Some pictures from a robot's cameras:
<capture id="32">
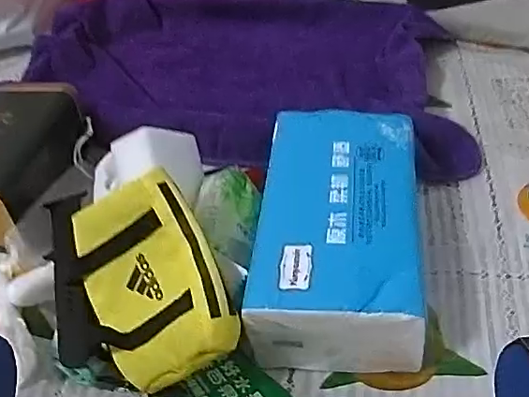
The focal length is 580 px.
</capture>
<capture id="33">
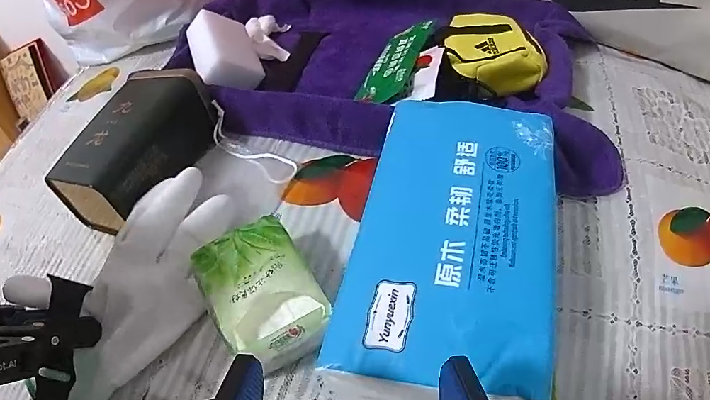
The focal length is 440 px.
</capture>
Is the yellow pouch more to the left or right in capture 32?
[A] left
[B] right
A
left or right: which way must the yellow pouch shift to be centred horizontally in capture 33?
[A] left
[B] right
A
